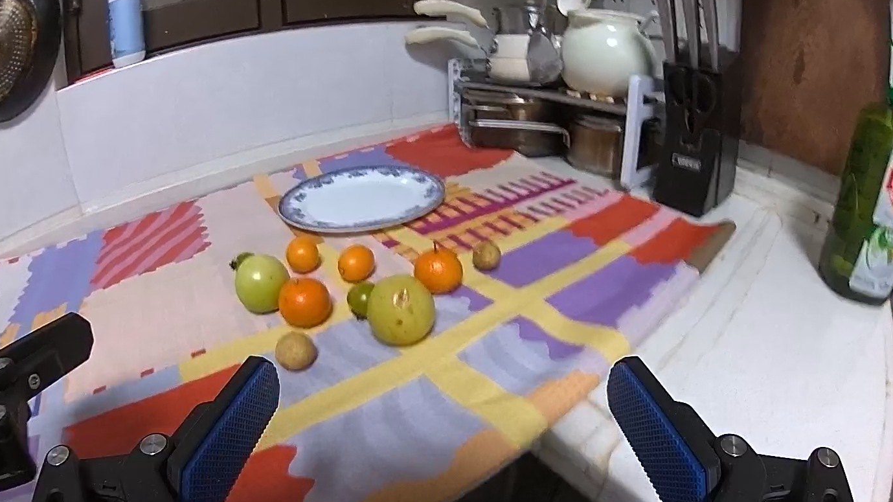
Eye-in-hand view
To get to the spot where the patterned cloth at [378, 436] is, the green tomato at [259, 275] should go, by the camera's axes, 11.3 centimetres to the right, 8.1 centimetres down and 9.8 centimetres back.
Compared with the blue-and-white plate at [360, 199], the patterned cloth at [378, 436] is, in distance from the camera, closer.
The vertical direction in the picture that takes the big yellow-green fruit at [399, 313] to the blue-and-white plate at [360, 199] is up.
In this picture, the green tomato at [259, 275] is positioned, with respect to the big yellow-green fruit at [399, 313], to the left.
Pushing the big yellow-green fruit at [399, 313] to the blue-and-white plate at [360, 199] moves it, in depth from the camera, farther
